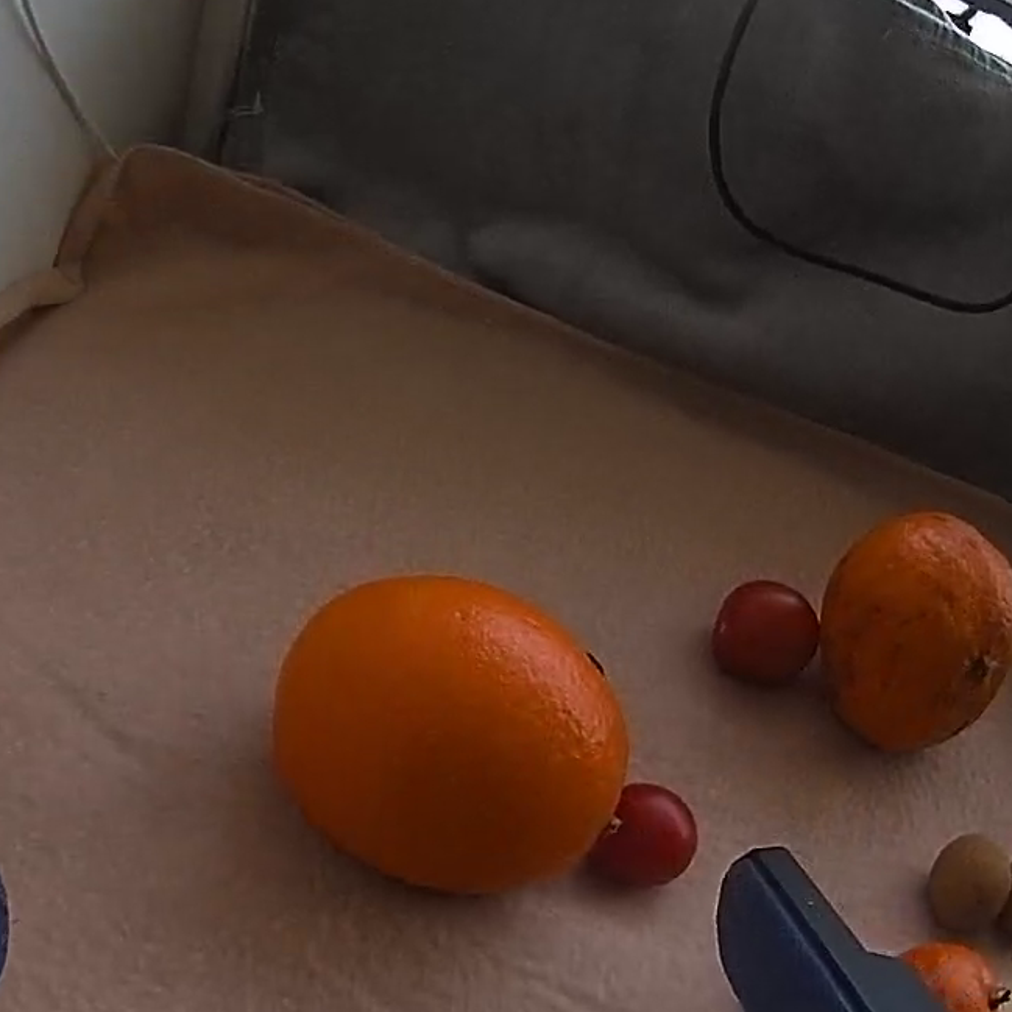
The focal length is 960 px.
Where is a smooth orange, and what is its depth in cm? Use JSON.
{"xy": [446, 735], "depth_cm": 17.4}
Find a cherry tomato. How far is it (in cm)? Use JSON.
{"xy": [646, 839], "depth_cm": 20.6}
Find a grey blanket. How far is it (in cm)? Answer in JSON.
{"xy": [481, 52], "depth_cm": 32.8}
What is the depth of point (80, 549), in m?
0.247
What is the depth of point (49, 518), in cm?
25.2
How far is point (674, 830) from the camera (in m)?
0.207
